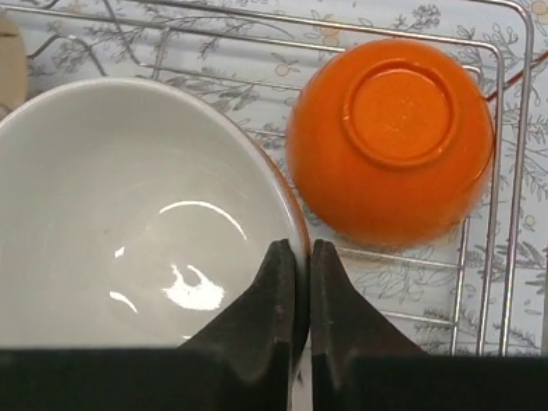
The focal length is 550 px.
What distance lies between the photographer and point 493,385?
0.032m

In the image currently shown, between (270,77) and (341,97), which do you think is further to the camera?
(270,77)

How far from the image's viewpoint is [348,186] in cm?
26.2

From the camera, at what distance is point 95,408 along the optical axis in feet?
0.109

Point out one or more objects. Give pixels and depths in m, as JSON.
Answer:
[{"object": "glossy white bowl", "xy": [102, 213], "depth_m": 0.191}, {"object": "upturned orange bowl", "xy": [391, 139], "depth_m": 0.251}]

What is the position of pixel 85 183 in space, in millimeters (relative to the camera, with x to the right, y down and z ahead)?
(-63, -7, 186)

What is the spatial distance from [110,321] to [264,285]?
102 mm

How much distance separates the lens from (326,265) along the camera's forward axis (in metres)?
0.122

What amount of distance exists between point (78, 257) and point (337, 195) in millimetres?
126

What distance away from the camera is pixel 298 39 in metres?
0.355

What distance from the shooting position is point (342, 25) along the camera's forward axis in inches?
13.86

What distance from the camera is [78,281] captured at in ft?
0.631

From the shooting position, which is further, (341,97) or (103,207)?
(341,97)

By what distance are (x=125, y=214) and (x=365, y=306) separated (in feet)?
0.384

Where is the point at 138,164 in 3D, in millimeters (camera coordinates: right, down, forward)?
(-44, -14, 183)

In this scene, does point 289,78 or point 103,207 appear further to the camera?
point 289,78

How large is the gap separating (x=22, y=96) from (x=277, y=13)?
0.170 meters

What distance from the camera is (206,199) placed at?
18.5 cm
